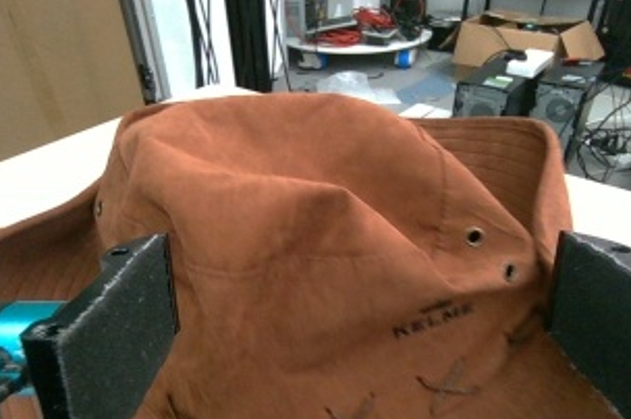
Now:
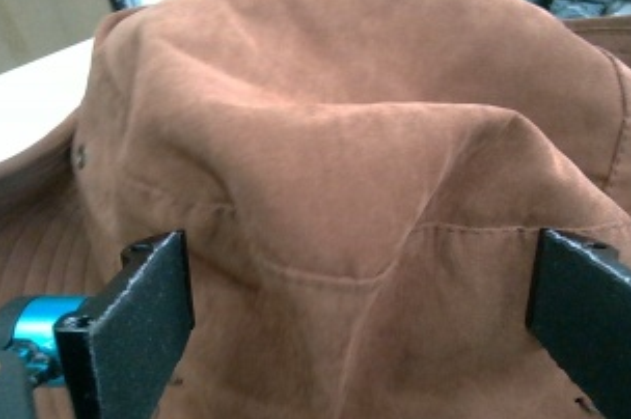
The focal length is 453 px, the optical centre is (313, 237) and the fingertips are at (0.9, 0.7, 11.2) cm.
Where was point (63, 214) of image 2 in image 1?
[83, 251]
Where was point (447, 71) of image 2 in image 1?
[340, 157]
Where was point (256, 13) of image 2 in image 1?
[214, 120]
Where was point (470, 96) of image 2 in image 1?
[352, 174]
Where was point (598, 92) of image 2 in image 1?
[429, 173]
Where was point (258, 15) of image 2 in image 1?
[215, 121]
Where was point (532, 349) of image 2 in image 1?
[375, 341]
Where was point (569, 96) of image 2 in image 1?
[413, 175]
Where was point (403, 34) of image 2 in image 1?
[313, 133]
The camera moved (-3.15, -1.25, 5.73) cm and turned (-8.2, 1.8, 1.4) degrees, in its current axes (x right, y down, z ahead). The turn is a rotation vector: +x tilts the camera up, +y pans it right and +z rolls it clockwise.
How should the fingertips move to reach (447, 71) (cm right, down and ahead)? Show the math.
Same point in image 1: (340, 157)
Lens distortion: small
With the camera's turn undone = (340, 157) rotated by (8.2, -1.8, -1.4) degrees = (324, 88)
Parallax in x = 324 - 447 = -123 px
Pixels from centre = 324 - 313 = 11 px
Depth = (focal length · move right - pixels from centre · move ahead) / parallax = (453 · (-3.15) - 11 · 5.73) / (-123) = (-1426.95 - 63.03) / (-123) = -1489.98 / (-123) = 12.1 cm
Right of the camera = (x - centre x) · depth / focal length = (447 - 313) · 12.1 / 453 = 3.6 cm
Down from the camera = (y - centre y) · depth / focal length = (71 - 237) · 12.1 / 453 = -4.4 cm
Offset = (right, down, depth) - fingertips = (3.6, -4.4, 12.1) - (0.9, 0.7, 11.2) = (2.7, -5.1, 0.9) cm
If I closed now, would that point be between the fingertips? no
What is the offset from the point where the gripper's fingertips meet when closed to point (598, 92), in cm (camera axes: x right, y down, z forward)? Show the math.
Same point in image 1: (429, 173)
Lens distortion: small
With the camera's turn undone = (429, 173) rotated by (8.2, -1.8, -1.4) degrees = (415, 103)
Parallax in x = 415 - 598 = -183 px
Pixels from centre = 415 - 313 = 102 px
Depth = (focal length · move right - pixels from centre · move ahead) / parallax = (453 · (-3.15) - 102 · 5.73) / (-183) = (-1426.95 - 584.46) / (-183) = -2011.41 / (-183) = 11.0 cm
Right of the camera = (x - centre x) · depth / focal length = (598 - 313) · 11.0 / 453 = 6.9 cm
Down from the camera = (y - centre y) · depth / focal length = (92 - 237) · 11.0 / 453 = -3.5 cm
Offset = (right, down, depth) - fingertips = (6.9, -3.5, 11.0) - (0.9, 0.7, 11.2) = (6.0, -4.2, -0.2) cm
If I closed now, would that point be between the fingertips? no
